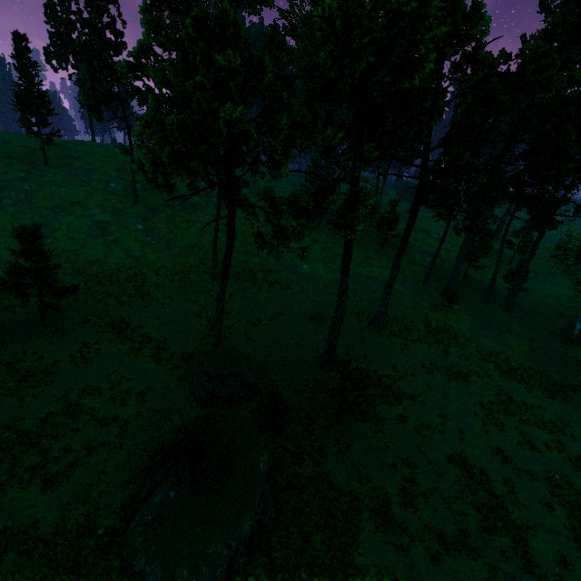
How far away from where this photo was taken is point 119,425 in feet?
60.1

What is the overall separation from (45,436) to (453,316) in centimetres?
4069

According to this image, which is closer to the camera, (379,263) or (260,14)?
(260,14)

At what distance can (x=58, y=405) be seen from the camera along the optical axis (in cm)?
1833

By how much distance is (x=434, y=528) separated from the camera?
1482 cm

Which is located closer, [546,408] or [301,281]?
[546,408]

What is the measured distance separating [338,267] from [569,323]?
30.0 meters

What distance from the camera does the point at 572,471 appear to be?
18.7 metres

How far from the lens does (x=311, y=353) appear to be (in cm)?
2706

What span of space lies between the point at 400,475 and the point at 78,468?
59.6ft

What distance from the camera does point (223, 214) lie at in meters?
51.4

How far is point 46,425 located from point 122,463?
206 inches

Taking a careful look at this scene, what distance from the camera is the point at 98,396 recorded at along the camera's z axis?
19594 mm

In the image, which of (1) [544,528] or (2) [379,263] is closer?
(1) [544,528]

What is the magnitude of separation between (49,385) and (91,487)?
27.3ft

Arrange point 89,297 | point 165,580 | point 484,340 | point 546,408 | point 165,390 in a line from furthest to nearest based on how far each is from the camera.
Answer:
1. point 484,340
2. point 89,297
3. point 546,408
4. point 165,390
5. point 165,580

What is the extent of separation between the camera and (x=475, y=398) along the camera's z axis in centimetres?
2378

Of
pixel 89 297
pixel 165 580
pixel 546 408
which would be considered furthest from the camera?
pixel 89 297

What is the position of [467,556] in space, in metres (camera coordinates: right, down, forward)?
(8.47, 12.78, 13.93)

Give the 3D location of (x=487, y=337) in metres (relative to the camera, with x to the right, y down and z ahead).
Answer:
(23.21, 5.52, 34.31)

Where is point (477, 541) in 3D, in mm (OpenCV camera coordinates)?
(9392, 12576, 14555)

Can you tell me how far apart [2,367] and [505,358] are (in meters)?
44.0

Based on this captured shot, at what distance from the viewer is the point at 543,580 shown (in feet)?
43.8
